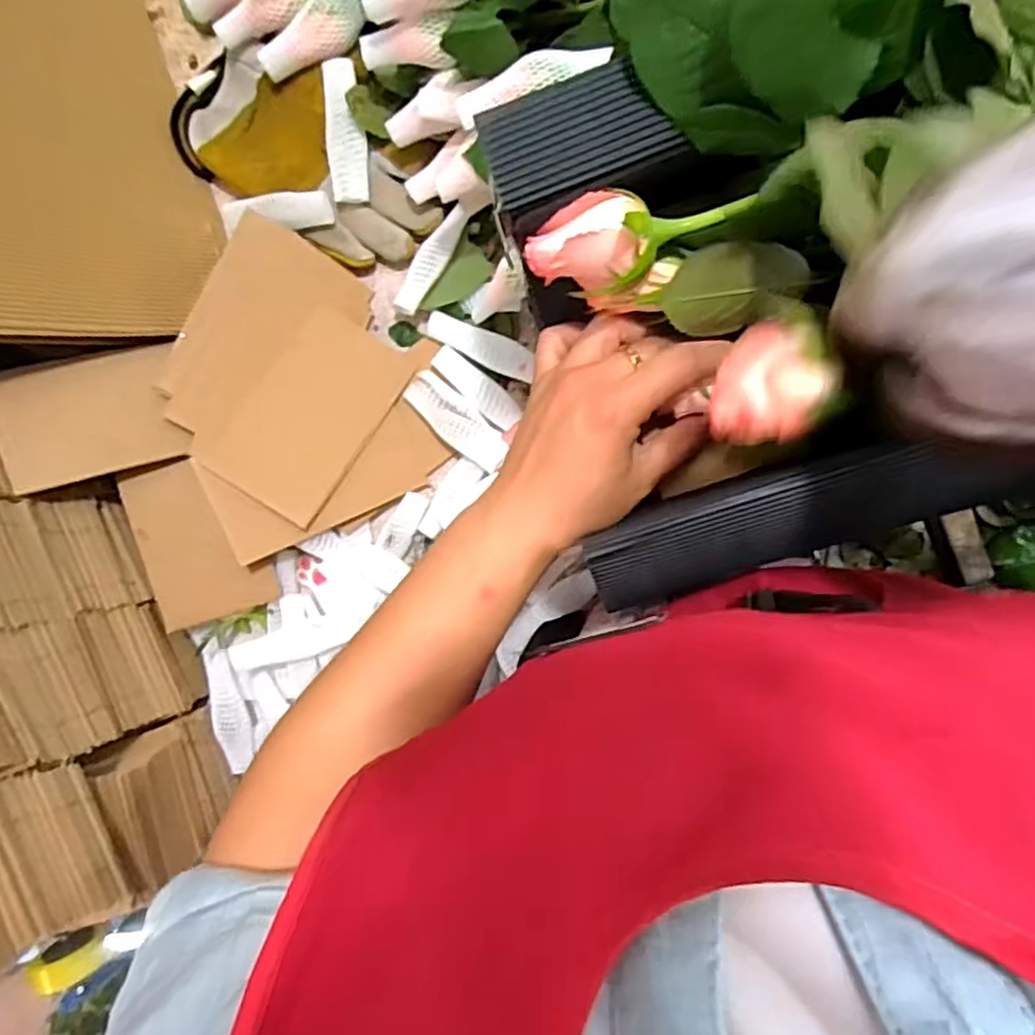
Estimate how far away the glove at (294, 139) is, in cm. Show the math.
Edges: (169, 124), (442, 210)
Real span ≈ 20.2 cm
Span in pixels = sqrt((442 - 169)^2 + (210 - 124)^2) = 286 px
Focal length ≈ 670 px
Depth = focal length * real span / span in pixels = 670 * 20.2 / 286 = 47.3 cm
